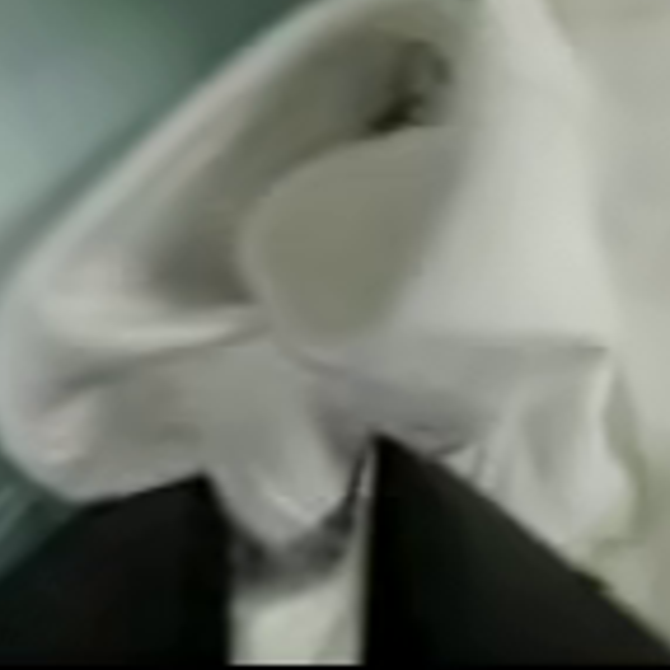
Can you tell how far the point at (53, 166) is from the camera?
13.3 centimetres.
Depth ordering question: the point at (77, 2) in front of the point at (2, 470) relative to the camera? Yes or no?
Yes.
distance camera the point at (185, 63)
13.8 centimetres.
Let me know the depth of the point at (133, 133).
13.8 centimetres.
How far does the point at (133, 67) lie from the point of view of this shot?
13.3 centimetres.
